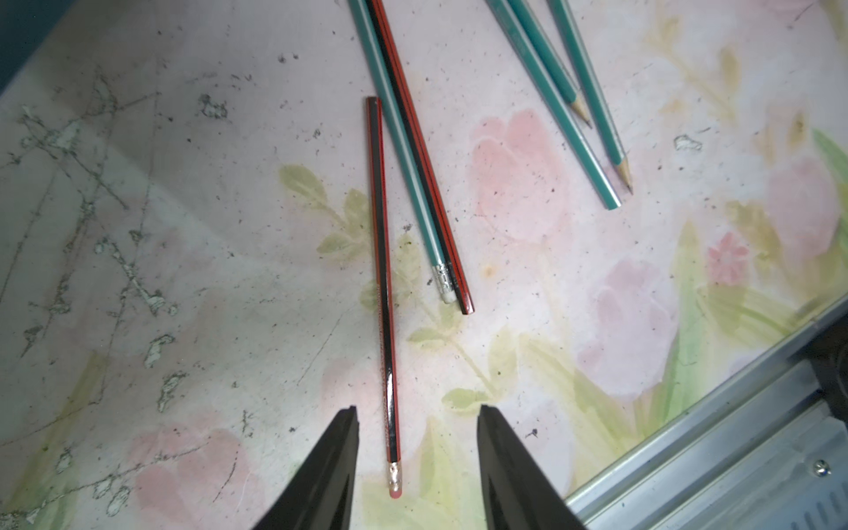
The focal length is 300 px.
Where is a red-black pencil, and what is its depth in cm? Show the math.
Position in the image: (383, 276)
Opposite edges: (373, 97), (395, 498)
Span in the image = √((395 - 373)² + (498 - 97)²) = 402 px
Actual span ≈ 19.4 cm
Depth = focal length · actual span / span in the image = 300 · 19.4 / 402 = 14.5 cm
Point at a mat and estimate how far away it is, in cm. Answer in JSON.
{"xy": [184, 276], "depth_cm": 14.3}
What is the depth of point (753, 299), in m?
0.184
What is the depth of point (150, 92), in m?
0.136
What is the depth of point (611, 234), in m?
0.169
